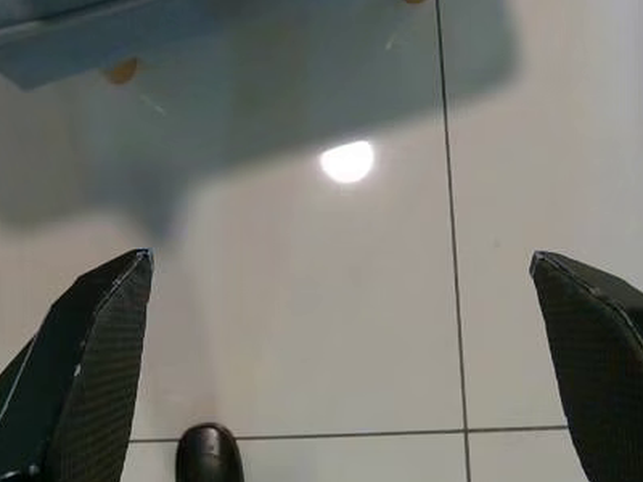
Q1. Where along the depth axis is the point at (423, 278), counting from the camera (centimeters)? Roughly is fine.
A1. 70 cm

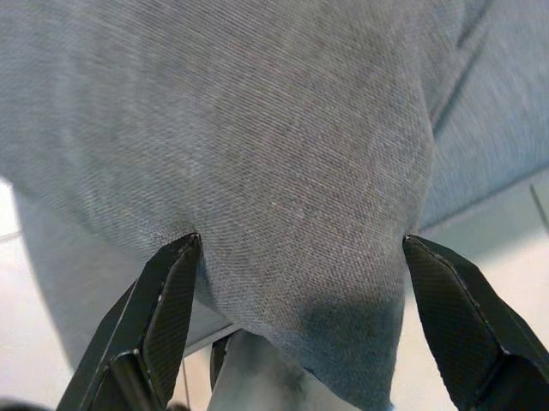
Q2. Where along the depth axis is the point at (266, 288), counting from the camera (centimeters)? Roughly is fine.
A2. 10 cm

